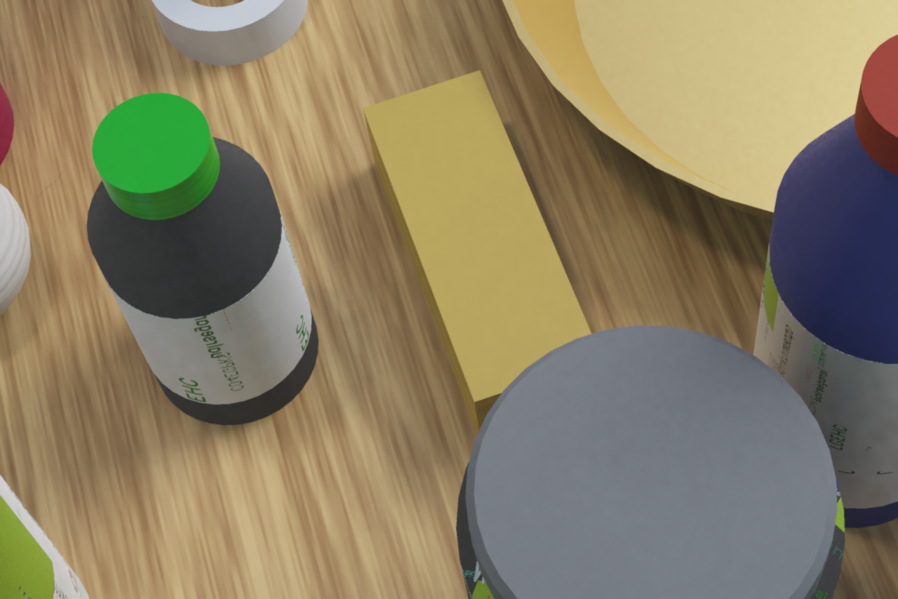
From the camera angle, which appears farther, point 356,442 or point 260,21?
point 260,21

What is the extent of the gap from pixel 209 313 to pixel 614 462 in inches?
5.41

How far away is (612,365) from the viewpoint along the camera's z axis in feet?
1.352

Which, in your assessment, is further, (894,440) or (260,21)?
(260,21)

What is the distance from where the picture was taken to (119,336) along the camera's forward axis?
0.568 metres

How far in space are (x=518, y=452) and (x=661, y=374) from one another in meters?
0.037

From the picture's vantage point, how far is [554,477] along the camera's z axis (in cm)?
40.1

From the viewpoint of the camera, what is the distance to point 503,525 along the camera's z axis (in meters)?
0.396

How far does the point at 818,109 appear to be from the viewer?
58.1 centimetres

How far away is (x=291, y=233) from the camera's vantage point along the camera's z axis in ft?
1.904

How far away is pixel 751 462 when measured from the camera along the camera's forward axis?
0.398m

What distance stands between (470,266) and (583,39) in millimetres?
109

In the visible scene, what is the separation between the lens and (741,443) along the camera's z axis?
40.1 centimetres

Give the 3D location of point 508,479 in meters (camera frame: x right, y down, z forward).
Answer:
(0.013, 0.039, 0.401)

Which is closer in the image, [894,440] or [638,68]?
[894,440]

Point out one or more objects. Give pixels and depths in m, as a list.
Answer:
- bottle (199, 262): 0.475 m

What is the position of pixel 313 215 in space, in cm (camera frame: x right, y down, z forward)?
(-4.3, -2.7, 58.3)

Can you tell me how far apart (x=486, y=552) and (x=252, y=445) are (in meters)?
0.167
